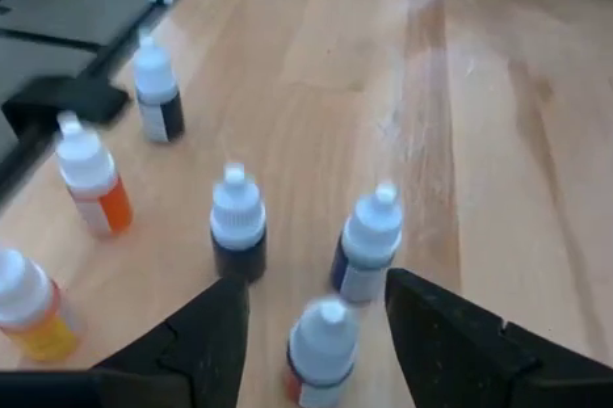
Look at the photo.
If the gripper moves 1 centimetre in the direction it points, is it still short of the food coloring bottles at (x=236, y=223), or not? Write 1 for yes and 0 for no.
1

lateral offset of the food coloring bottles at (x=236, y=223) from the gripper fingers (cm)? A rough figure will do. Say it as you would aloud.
Two centimetres left.

